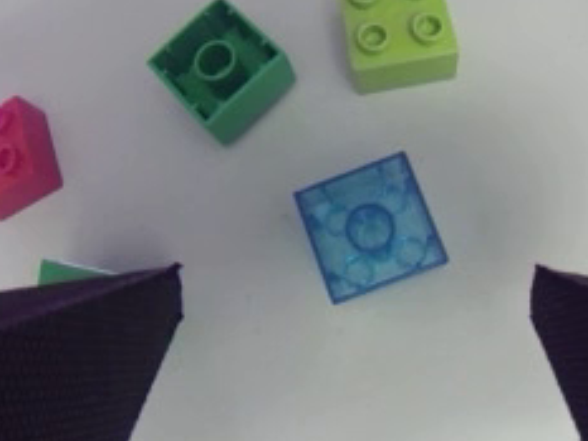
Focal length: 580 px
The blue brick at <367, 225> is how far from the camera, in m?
0.148
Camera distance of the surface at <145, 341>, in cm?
9.8
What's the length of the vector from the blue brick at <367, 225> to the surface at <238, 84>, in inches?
2.4
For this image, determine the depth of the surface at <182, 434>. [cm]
17.0
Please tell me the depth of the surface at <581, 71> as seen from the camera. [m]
0.164
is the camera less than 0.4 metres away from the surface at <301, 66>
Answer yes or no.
yes
